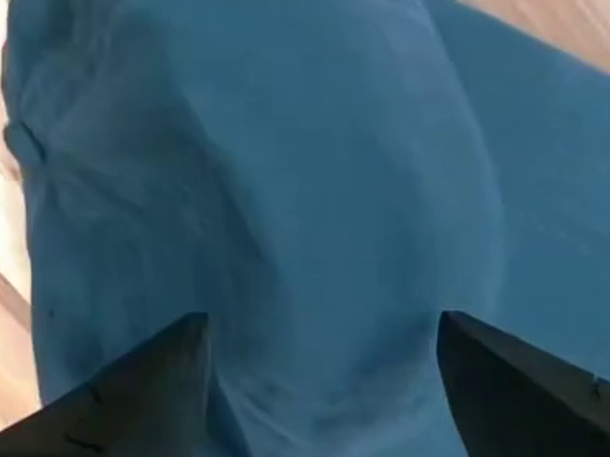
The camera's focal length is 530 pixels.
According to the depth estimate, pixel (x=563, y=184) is 5.8 inches from the camera.
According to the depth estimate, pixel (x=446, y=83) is 5.2 inches from the camera.
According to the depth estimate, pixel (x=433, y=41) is 5.4 inches from the camera.
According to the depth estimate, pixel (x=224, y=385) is 5.0 inches from the camera.
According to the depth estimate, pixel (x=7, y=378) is 9.3 inches from the camera.
